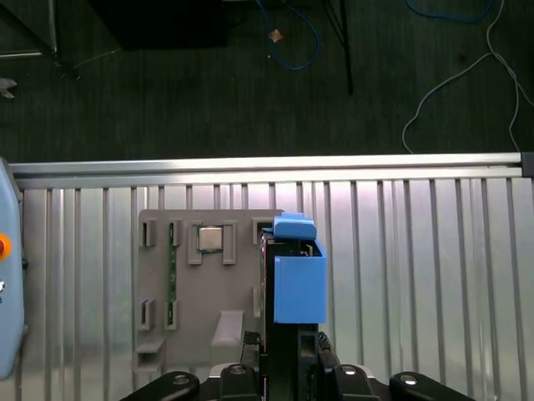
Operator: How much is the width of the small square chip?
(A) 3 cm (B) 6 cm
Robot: (A) 3 cm
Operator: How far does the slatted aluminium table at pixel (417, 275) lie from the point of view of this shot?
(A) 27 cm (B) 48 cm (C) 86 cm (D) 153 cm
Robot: (B) 48 cm
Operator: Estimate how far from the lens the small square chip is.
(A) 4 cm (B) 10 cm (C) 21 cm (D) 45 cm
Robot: (D) 45 cm
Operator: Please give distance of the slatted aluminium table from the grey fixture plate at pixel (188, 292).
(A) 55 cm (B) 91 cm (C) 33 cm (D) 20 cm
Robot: (C) 33 cm
